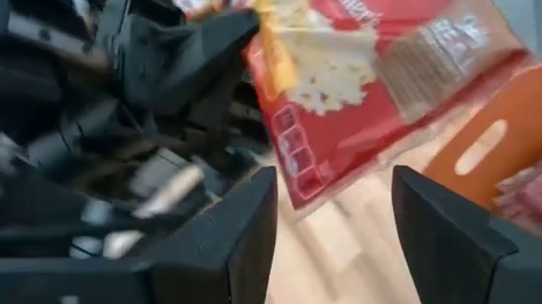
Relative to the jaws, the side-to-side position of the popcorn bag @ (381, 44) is 19 mm right.
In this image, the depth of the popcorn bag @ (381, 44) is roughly 139 mm.
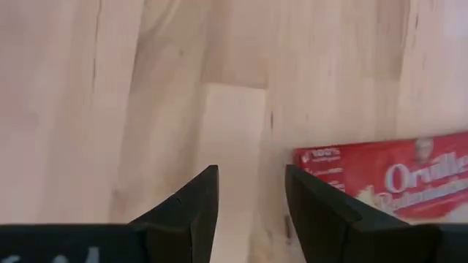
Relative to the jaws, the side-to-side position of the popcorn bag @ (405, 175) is 99 mm right.
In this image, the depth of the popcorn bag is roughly 148 mm.
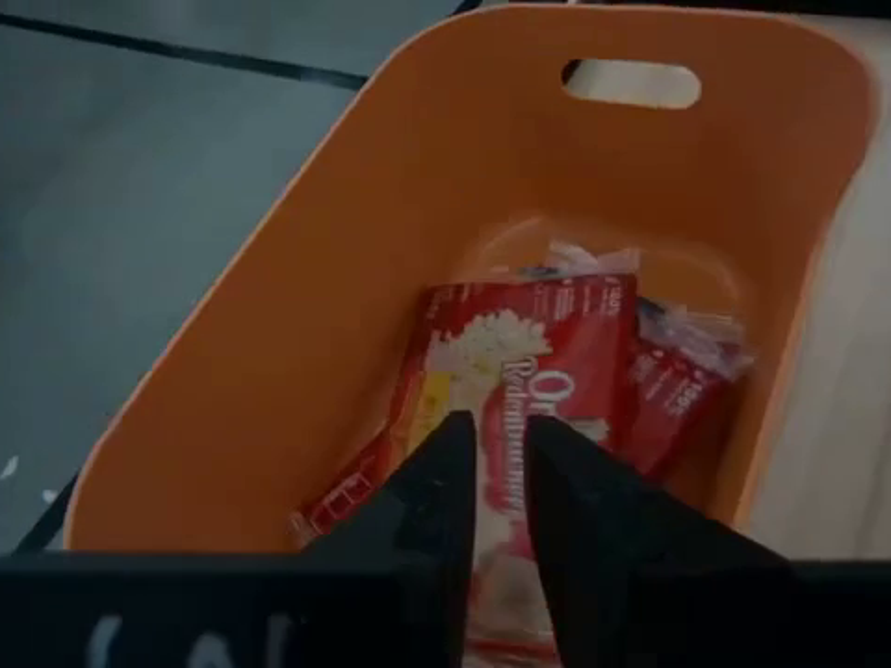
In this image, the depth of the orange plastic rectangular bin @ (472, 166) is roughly 308 mm.
